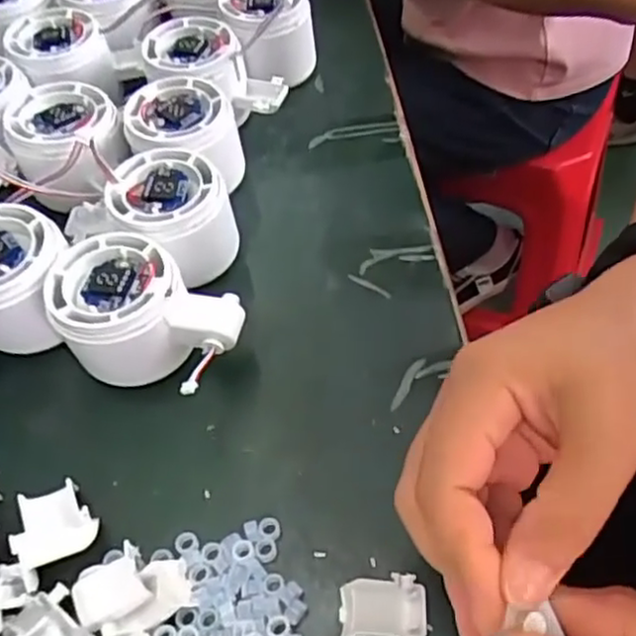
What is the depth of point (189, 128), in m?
0.366
